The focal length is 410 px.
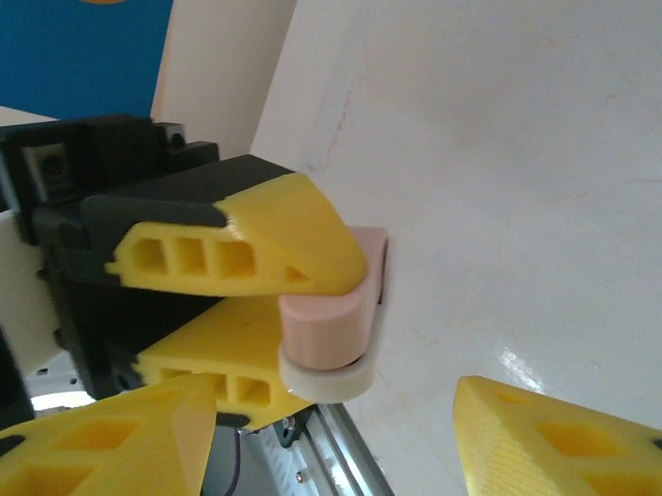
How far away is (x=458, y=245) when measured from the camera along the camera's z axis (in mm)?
264

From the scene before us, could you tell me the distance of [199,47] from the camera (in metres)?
0.546

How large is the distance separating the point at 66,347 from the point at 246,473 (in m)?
0.422

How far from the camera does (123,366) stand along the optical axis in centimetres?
12.8

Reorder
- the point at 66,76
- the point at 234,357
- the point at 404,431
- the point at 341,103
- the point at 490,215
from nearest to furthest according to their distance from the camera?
the point at 234,357 < the point at 490,215 < the point at 404,431 < the point at 341,103 < the point at 66,76

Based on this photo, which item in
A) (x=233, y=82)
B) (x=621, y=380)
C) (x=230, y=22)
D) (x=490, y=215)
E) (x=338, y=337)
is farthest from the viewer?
(x=233, y=82)

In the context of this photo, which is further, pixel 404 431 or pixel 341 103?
pixel 341 103

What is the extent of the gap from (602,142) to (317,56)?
1.090 ft

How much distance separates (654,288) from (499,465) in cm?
15.5

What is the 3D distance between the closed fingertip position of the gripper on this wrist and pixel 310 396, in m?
0.012

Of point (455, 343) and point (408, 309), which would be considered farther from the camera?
point (408, 309)

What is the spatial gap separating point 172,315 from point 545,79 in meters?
0.228

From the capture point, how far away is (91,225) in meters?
0.104

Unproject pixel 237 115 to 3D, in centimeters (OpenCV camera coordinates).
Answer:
(-13.9, -20.2, 61.6)

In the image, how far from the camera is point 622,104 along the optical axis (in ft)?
0.633

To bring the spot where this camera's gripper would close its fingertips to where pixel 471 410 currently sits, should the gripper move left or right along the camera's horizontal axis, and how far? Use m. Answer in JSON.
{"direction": "right", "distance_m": 0.028}

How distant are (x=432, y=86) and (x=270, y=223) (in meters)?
0.247

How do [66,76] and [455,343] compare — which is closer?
[455,343]

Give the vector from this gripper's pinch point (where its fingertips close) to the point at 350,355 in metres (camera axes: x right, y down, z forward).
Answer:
(0.004, -0.007, 0.007)

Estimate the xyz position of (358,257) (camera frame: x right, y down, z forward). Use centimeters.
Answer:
(0.8, 0.3, 10.8)

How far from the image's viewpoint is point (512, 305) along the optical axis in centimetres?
22.9

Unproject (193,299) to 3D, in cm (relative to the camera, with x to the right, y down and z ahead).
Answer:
(-5.0, 1.9, 14.9)

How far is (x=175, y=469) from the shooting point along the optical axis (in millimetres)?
72

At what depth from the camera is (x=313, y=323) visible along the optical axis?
0.096 meters

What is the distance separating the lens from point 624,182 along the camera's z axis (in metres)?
0.189

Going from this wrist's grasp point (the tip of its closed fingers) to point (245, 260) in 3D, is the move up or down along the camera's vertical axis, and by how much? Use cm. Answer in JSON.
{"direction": "up", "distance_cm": 3.0}

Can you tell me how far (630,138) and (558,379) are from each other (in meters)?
0.122
